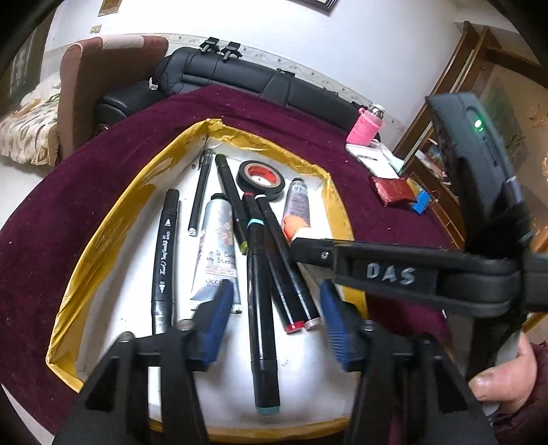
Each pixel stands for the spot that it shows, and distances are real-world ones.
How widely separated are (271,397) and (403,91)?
2.177 meters

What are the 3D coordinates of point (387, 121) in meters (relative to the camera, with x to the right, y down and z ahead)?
(1.057, -1.041, 1.557)

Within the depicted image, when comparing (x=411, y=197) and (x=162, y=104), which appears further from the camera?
(x=411, y=197)

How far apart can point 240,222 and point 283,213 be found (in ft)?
0.210

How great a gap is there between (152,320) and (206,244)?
7.0cm

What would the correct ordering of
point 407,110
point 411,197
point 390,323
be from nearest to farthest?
point 390,323
point 411,197
point 407,110

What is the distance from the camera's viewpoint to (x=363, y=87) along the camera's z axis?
53.53 inches

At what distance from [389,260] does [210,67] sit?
1598mm

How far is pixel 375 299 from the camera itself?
0.210 m

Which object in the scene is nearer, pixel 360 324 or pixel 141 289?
pixel 360 324

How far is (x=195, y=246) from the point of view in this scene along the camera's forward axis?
0.526ft

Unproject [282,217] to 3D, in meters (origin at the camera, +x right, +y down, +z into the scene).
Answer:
(0.009, -0.017, 0.229)

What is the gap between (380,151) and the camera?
647 millimetres

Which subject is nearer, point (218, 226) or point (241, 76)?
point (218, 226)

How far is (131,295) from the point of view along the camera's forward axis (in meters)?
0.111

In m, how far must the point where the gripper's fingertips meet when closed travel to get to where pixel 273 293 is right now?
0.027

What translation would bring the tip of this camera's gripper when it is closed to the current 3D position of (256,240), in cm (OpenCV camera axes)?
(-1.4, -2.8, 3.3)

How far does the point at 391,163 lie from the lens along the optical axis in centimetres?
64.4

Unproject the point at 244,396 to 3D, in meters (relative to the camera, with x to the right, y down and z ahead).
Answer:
(-0.019, 0.101, 0.099)

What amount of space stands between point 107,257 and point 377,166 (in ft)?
2.227

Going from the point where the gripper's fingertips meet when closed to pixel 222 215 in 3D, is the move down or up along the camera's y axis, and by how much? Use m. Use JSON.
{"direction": "up", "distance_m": 0.048}

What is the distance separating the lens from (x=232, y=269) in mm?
152

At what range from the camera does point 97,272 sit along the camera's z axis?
3.34 inches

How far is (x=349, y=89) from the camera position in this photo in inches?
55.00

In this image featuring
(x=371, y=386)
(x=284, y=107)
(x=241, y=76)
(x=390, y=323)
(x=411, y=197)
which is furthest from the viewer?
(x=241, y=76)

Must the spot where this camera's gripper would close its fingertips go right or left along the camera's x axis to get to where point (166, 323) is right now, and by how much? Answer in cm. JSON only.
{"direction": "left", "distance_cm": 6.2}

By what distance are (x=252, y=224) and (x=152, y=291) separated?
0.095m
